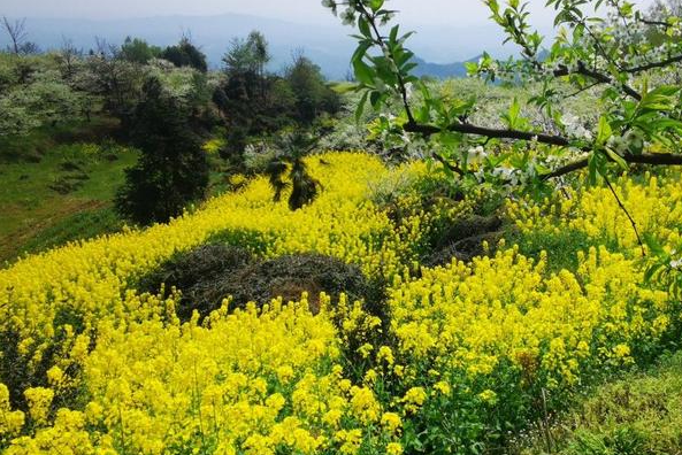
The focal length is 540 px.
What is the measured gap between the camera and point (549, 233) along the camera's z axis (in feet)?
37.8

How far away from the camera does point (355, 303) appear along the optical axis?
8.00 metres

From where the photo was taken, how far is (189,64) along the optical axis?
71484 mm

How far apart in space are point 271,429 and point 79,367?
4236 millimetres

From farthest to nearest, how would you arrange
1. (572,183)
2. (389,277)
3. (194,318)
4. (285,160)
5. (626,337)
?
(285,160), (389,277), (194,318), (626,337), (572,183)

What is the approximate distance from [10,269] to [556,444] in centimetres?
1753

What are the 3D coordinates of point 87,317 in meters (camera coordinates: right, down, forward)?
(-5.45, 1.94, 11.63)

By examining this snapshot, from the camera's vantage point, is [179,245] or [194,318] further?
[179,245]

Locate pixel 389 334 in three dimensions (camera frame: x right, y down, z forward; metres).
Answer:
(0.72, 1.60, 7.95)

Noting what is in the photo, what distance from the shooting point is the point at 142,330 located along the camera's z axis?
29.6 feet

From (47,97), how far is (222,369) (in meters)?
55.5

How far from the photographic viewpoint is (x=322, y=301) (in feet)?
29.6

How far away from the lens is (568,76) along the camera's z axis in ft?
11.9

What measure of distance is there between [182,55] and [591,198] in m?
69.4

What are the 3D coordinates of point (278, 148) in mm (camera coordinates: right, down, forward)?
(-3518, -4468, 30592)

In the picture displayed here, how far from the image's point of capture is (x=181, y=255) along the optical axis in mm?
14554

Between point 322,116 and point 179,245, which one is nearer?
point 179,245

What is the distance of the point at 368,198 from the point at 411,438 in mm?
14336

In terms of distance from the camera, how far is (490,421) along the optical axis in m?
5.65

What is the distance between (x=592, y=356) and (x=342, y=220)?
11086mm

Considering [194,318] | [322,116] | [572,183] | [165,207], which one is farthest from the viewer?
[322,116]

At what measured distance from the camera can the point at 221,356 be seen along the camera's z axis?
7144mm

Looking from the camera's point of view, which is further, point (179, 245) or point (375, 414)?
point (179, 245)
